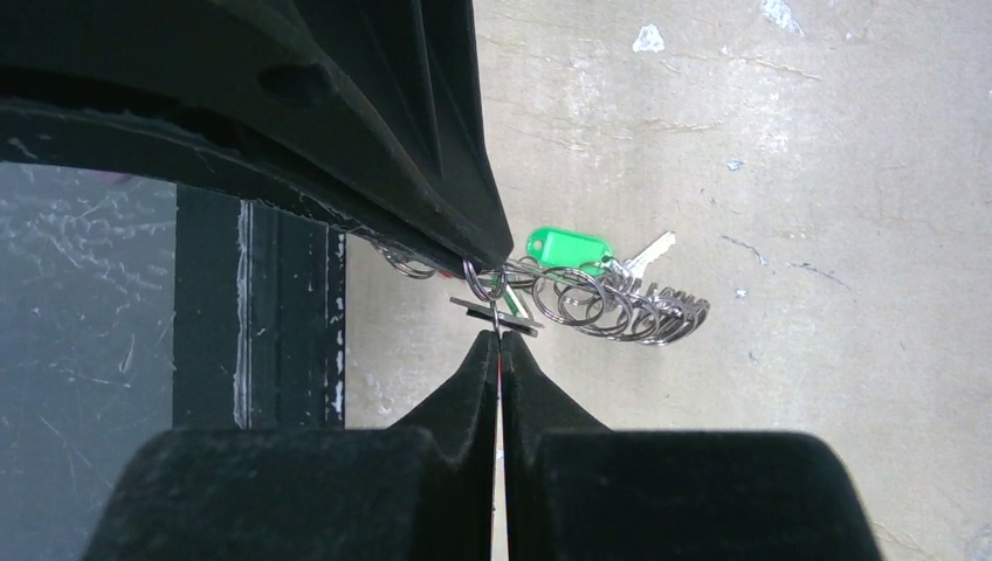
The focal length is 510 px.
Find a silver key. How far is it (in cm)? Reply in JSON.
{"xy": [649, 249], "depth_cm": 28.5}
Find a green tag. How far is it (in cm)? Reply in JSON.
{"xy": [567, 249], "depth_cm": 28.7}
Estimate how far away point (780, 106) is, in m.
0.275
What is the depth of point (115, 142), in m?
0.071
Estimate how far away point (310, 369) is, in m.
0.309
